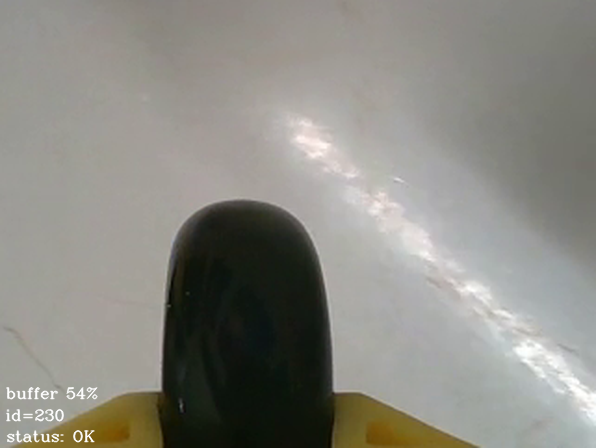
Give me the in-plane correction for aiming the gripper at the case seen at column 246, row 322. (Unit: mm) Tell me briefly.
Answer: Shift it 1 mm to the left and 20 mm up.
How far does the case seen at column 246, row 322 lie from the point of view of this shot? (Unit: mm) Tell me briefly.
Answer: Maybe 83 mm.
